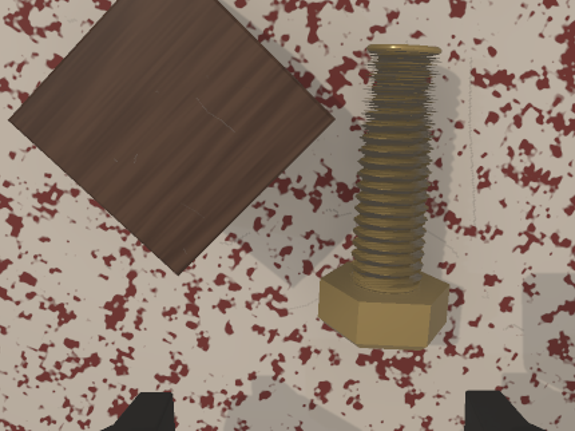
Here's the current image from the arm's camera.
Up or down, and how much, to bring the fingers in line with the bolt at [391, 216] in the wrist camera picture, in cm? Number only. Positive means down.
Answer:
-4.6
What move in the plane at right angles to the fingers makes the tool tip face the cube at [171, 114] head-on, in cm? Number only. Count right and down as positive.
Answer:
[-3.1, -7.4]
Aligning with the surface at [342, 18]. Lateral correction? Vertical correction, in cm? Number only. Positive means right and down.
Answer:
[0.7, -9.7]
